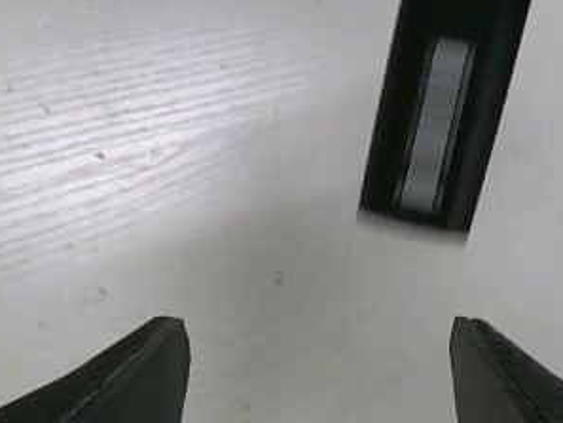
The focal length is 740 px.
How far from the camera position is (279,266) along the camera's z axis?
0.297 m

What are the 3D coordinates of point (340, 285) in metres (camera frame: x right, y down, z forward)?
(0.025, 0.031, 0.305)

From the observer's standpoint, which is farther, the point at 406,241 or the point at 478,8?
the point at 406,241

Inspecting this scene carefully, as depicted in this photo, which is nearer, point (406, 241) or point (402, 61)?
point (402, 61)

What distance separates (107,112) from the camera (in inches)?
11.32

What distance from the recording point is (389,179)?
0.500 ft

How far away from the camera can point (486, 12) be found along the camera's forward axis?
14.9cm

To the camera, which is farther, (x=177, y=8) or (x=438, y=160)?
(x=177, y=8)

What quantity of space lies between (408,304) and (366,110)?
88 mm

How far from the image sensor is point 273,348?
28.7 centimetres

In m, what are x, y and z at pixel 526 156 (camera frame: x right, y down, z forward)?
(0.122, -0.027, 0.362)

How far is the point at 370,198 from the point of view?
0.507 feet

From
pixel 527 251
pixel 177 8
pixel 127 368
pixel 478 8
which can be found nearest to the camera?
pixel 127 368

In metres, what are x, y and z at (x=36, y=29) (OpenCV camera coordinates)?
(-0.090, -0.067, 0.286)

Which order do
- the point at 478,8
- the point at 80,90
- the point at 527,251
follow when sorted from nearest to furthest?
the point at 478,8 → the point at 80,90 → the point at 527,251

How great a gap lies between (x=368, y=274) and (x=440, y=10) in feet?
0.573

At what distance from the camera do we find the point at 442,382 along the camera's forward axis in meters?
0.310

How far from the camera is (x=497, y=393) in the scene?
0.326ft

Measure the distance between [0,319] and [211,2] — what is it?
15.2 centimetres

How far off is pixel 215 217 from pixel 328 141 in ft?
0.206

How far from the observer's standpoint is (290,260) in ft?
0.981

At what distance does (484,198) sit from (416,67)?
0.207m

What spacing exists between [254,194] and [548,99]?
175mm
